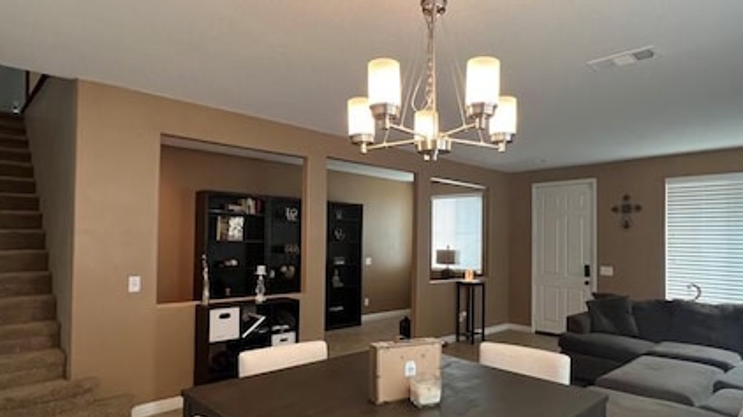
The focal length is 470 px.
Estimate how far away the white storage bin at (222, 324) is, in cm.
418.8
